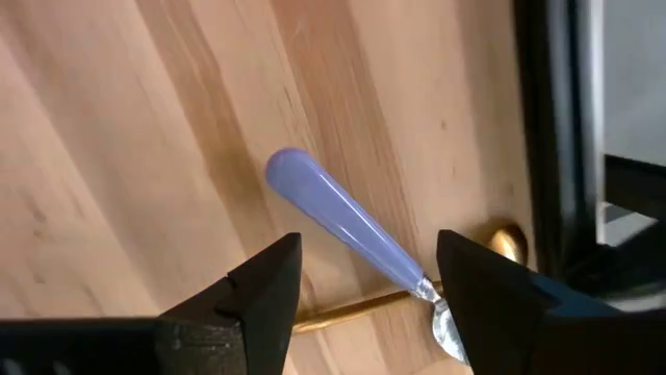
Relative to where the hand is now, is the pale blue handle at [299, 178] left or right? Left
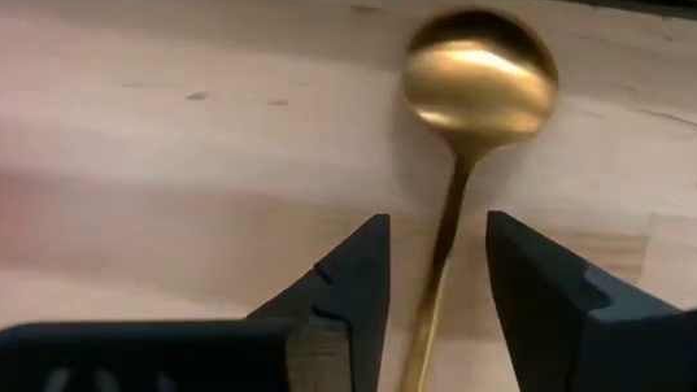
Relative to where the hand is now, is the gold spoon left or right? Right
